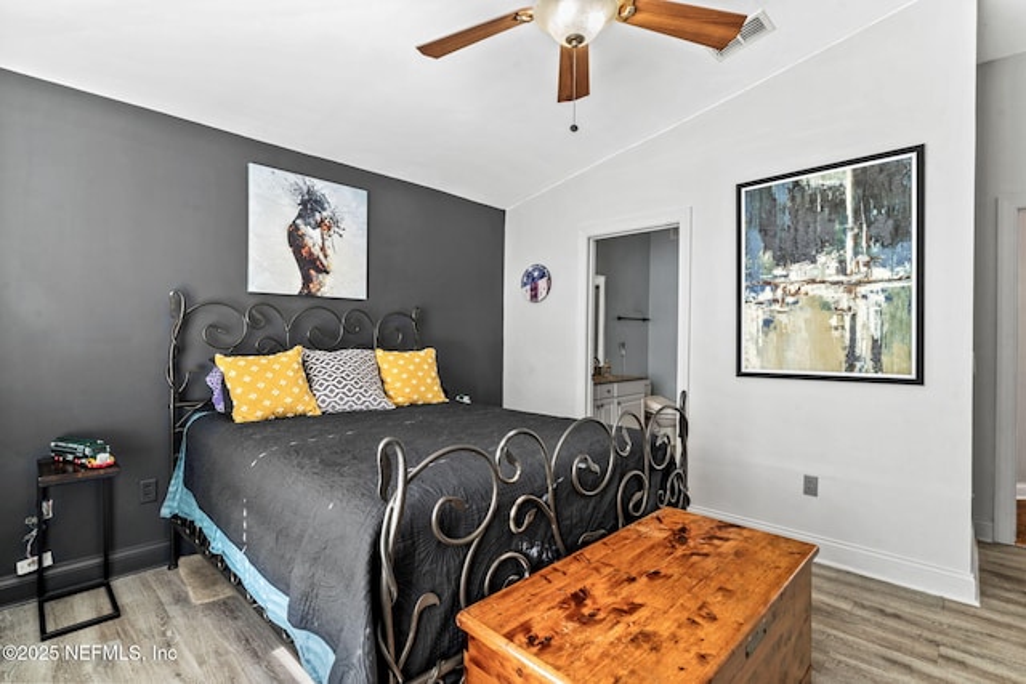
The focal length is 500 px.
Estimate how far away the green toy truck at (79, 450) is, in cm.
229.5
